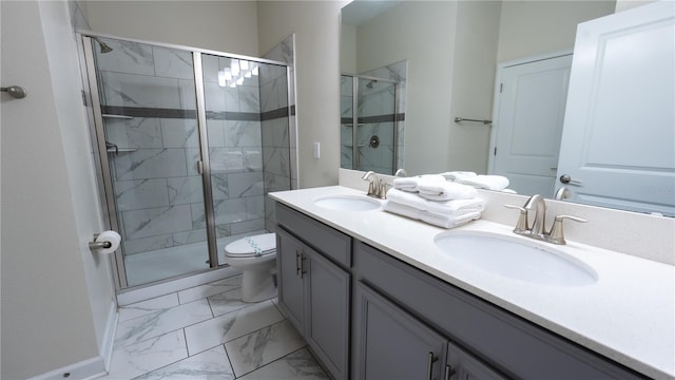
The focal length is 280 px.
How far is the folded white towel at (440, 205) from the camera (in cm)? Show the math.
Opposite edges: (386, 199), (484, 207)
Physical span: about 39.1 cm
Span in pixels = sqrt((484 - 386)^2 + (207 - 199)^2) = 98 px
Distance = focal length * physical span / span in pixels = 280 * 39.1 / 98 = 111.7 cm
